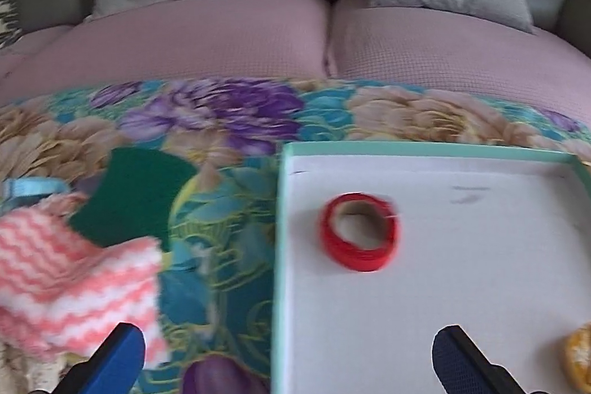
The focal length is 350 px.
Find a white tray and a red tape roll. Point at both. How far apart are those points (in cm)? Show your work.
White tray: pixel (512, 248), depth ≈ 22.6 cm
Red tape roll: pixel (350, 255), depth ≈ 21.8 cm
Offset in the image plane ≈ 13.4 cm
Depth offset = 22.6 - 21.8 = 0.8 cm
Straight-line distance = sqrt(offset in the image plane^2 + depth offset^2) = sqrt(13.4^2 + 0.8^2) = 13.4 cm
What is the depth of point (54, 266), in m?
0.19
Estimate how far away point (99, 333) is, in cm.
16.5
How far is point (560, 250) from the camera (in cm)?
21.9
